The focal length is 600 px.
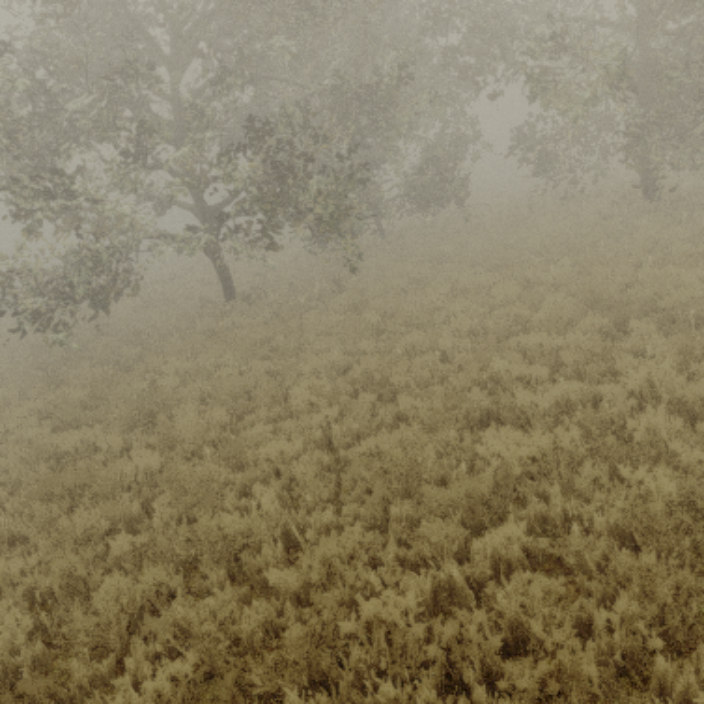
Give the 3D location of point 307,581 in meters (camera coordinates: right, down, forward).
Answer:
(-0.41, 2.03, 5.84)

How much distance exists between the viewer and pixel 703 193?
17508mm

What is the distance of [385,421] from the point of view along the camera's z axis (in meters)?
8.76

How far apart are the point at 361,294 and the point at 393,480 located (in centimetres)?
1003

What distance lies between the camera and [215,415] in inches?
394

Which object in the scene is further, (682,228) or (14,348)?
(14,348)

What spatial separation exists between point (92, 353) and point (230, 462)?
1040 centimetres

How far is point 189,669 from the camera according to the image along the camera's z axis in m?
5.03

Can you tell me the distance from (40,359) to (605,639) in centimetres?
1763

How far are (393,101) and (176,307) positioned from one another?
10.9 metres

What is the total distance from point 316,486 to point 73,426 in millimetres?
6559

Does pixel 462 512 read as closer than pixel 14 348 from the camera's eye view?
Yes

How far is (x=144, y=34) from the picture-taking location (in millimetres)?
15861

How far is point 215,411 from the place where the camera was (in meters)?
9.97

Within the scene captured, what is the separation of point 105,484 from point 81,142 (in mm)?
11470

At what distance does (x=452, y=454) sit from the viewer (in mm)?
7434

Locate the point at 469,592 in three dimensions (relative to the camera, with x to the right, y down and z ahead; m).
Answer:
(0.98, 1.96, 5.40)

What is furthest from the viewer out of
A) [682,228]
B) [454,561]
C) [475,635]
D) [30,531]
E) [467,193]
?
[467,193]

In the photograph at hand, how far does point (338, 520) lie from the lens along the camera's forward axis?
6.88m

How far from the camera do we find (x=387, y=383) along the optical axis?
10186 millimetres

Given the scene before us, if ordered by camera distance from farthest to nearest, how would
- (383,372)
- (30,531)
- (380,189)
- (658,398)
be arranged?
1. (380,189)
2. (383,372)
3. (30,531)
4. (658,398)

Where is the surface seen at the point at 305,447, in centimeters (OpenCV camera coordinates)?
(-64, 123, 845)
